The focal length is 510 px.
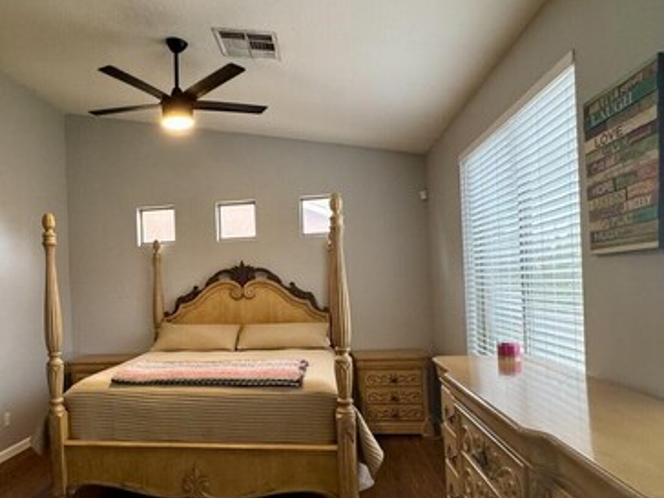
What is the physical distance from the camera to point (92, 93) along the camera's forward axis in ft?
14.2

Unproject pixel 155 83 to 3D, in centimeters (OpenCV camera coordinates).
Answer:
(-140, -129, 386)

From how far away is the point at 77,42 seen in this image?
10.7 ft

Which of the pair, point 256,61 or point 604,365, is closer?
point 604,365

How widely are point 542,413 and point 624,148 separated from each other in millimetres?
961

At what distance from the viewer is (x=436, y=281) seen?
493 cm

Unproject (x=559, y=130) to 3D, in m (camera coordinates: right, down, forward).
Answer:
(0.96, -0.51, 2.53)

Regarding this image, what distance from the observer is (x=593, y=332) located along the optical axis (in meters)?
2.17

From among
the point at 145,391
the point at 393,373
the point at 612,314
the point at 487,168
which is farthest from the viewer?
the point at 393,373

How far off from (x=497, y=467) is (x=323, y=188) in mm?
3776

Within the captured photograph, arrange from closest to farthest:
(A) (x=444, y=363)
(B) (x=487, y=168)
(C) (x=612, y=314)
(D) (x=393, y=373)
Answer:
(C) (x=612, y=314) → (A) (x=444, y=363) → (B) (x=487, y=168) → (D) (x=393, y=373)

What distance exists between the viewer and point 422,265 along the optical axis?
5.22 meters

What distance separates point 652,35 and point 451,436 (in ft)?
5.31

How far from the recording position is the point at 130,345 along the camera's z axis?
16.2ft

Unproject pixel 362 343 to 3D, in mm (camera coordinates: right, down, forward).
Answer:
(251, 961, 5107)

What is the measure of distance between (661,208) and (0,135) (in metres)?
4.39

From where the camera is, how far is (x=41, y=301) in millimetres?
4389

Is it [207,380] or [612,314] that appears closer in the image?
[612,314]

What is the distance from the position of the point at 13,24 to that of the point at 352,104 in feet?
7.93

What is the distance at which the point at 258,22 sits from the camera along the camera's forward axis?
9.21 ft

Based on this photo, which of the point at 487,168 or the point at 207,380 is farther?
the point at 487,168

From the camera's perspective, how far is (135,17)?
2848 mm

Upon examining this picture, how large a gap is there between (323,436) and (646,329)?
1.65 metres
